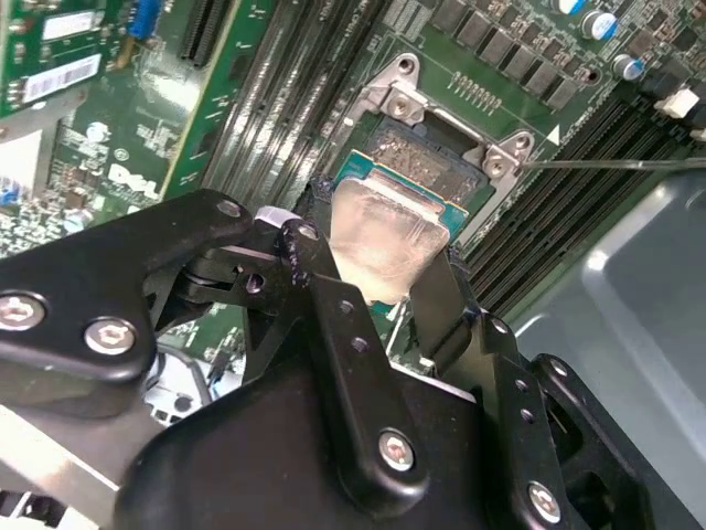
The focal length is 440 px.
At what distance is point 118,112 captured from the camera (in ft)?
0.557

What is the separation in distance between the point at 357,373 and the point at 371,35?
12.6 centimetres

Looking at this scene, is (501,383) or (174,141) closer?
(501,383)

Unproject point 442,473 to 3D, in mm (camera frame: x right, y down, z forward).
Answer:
(15, 34, 71)

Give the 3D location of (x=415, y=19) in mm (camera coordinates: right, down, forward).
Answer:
(22, -84, 150)

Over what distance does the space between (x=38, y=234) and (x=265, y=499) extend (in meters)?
0.206

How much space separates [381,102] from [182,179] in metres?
0.079

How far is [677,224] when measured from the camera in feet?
0.573

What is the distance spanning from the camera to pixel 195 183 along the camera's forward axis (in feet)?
0.581

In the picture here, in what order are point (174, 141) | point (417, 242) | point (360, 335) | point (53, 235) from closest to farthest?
1. point (360, 335)
2. point (417, 242)
3. point (174, 141)
4. point (53, 235)

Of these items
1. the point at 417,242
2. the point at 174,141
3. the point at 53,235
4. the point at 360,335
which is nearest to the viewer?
the point at 360,335

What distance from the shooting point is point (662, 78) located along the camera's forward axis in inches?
5.63

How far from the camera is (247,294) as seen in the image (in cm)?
10.6

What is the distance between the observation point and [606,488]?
88 millimetres

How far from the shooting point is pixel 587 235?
196mm

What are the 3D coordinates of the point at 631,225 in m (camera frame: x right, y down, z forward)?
(0.124, -0.016, 0.192)

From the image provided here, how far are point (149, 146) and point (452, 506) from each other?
0.171 m

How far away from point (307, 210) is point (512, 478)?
8.8cm

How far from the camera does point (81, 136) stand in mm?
176

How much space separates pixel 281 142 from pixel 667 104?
0.140 m

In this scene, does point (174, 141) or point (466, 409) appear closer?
point (466, 409)

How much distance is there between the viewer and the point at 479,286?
214 millimetres

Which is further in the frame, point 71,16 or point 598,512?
point 71,16
